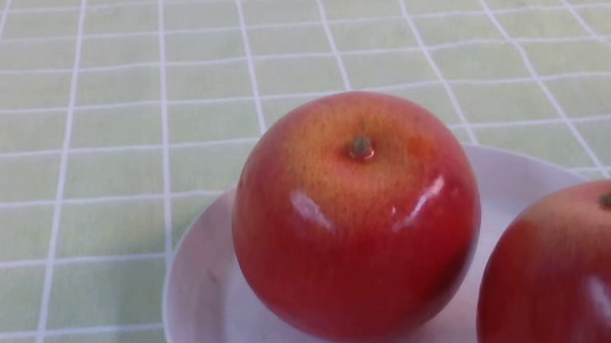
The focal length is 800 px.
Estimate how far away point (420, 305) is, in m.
0.25
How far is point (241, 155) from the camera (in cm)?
37.7
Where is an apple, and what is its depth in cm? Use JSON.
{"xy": [357, 209], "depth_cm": 23.2}
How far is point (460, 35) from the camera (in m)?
0.45
